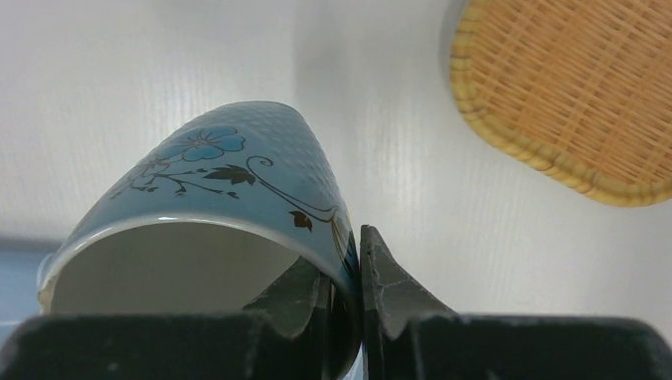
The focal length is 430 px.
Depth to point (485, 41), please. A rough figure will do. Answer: 25 cm
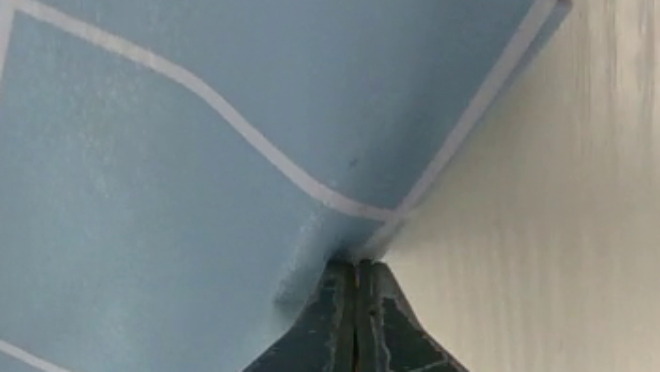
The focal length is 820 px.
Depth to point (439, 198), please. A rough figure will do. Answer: 15 cm
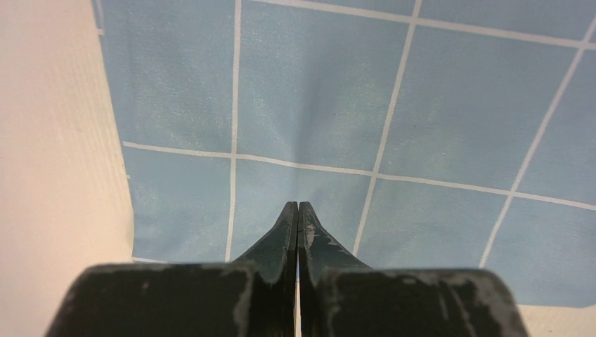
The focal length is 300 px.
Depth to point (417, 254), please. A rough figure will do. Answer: 20 cm
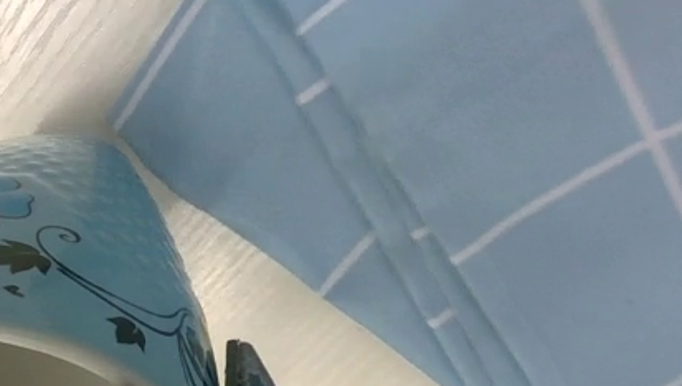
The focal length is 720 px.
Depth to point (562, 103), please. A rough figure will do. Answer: 21 cm
